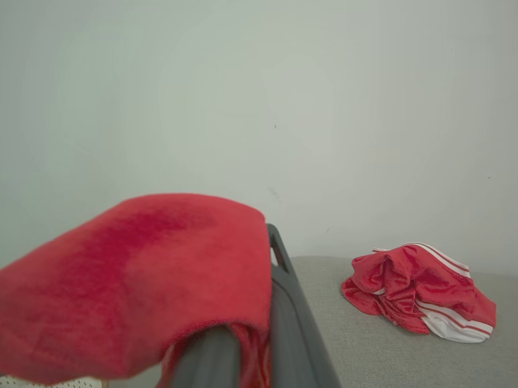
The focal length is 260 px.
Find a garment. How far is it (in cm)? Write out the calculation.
Location: (409, 284)
Edge pixels: (408, 329), (440, 251)
Size in pixels = √((440 - 408)² + (329 - 251)²) = 84 px
Physical size ≈ 11.7 cm
Distance from the camera = focal length × physical size / size in pixels = 260 × 11.7 / 84 = 36.2 cm
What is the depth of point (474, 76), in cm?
56.2
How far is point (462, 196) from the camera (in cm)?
65.7
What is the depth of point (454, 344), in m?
0.341
